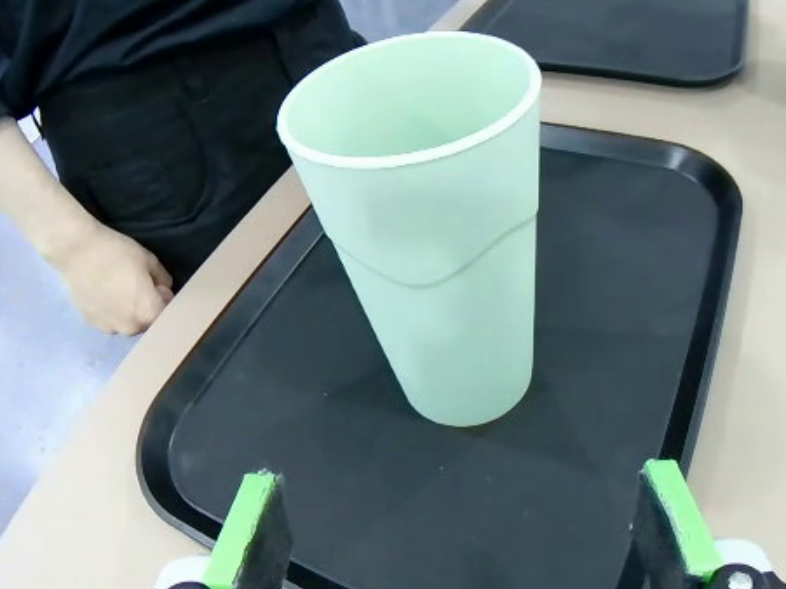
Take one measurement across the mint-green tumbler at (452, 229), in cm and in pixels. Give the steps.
Real size ≈ 7.6 cm
Edges: (323, 226), (536, 232)
Size in the image = √((536 − 323)² + (232 − 226)²) = 213 px
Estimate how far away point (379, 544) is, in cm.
26.2
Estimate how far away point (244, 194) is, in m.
0.516
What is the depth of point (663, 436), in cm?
27.8
